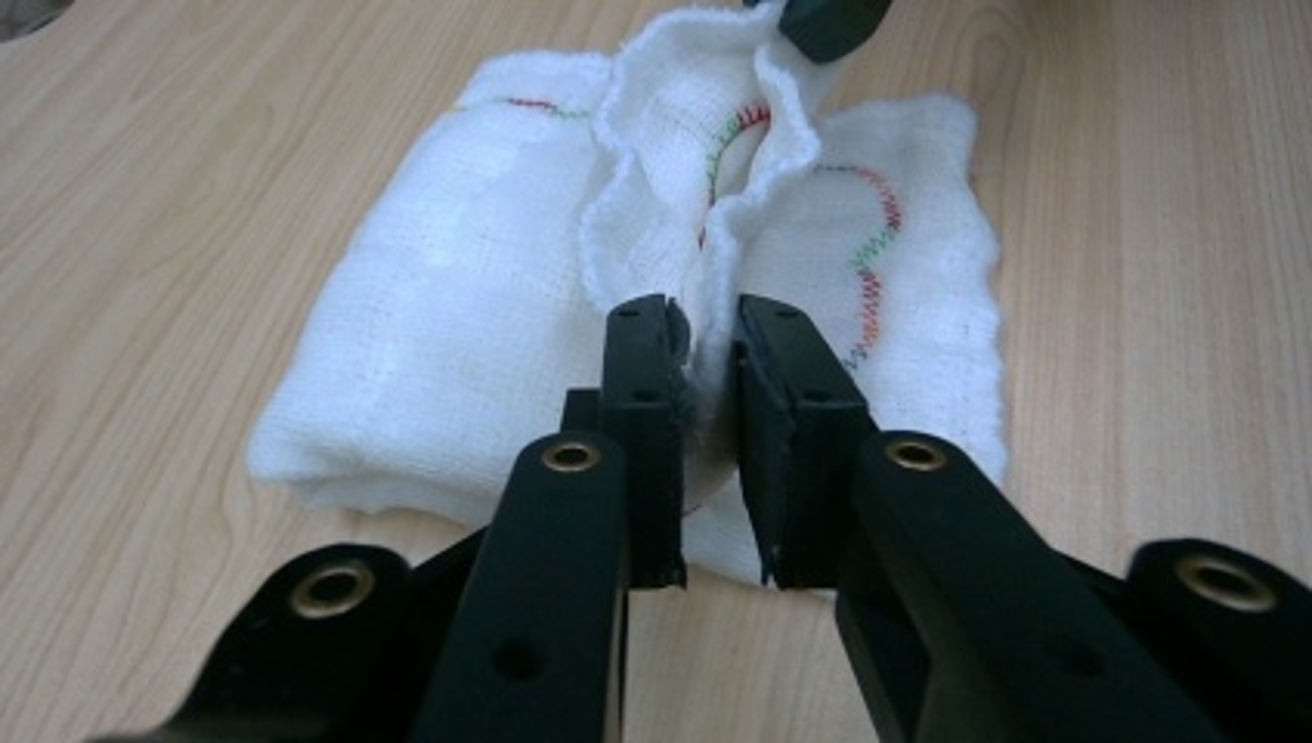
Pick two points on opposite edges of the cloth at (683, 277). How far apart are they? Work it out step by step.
True size ≈ 14.5 cm
Endpoints: (368, 222), (995, 333)
Apparent size = √((995 − 368)² + (333 − 222)²) = 637 px
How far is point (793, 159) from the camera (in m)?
0.107
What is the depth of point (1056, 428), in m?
0.148
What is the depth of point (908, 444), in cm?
7.6
